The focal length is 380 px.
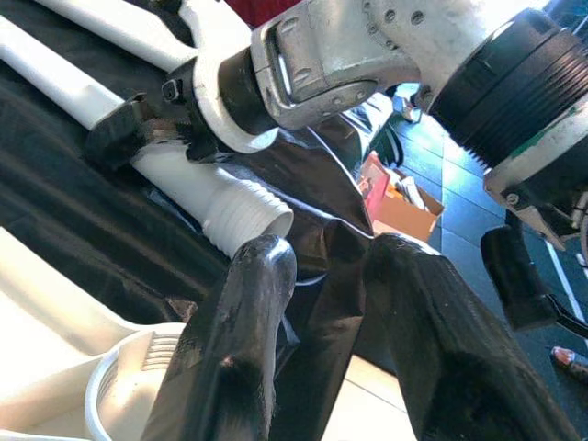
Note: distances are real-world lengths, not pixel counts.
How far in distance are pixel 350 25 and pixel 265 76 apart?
0.047 meters

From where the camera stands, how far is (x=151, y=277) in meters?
0.192

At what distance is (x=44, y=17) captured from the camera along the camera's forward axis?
32.6cm

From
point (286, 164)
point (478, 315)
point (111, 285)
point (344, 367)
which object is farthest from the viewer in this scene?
point (286, 164)

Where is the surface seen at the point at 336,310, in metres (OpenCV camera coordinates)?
(0.026, 0.061, 0.250)

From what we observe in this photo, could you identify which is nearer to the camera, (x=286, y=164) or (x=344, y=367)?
(x=344, y=367)

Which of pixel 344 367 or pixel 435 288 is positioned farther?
pixel 344 367

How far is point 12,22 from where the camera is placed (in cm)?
30.5

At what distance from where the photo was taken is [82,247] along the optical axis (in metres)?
0.184

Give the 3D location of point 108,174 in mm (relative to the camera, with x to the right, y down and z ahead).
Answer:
(-117, -29, 228)

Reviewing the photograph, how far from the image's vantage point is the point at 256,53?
0.183 m

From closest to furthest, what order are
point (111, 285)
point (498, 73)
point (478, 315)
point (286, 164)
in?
point (478, 315) < point (498, 73) < point (111, 285) < point (286, 164)

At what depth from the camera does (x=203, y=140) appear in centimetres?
20.9

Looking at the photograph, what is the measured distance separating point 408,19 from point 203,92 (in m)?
0.104

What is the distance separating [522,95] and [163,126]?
17.2cm

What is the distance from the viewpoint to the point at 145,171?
9.23 inches

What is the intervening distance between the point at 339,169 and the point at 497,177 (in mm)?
176

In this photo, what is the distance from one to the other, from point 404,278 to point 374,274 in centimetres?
1.8

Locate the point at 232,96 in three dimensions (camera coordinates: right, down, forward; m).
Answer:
(-0.034, -0.066, 0.193)

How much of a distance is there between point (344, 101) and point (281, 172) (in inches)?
5.10

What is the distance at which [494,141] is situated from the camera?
0.152 metres

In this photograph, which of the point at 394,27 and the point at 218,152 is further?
the point at 218,152

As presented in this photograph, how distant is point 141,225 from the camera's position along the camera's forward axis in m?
0.211
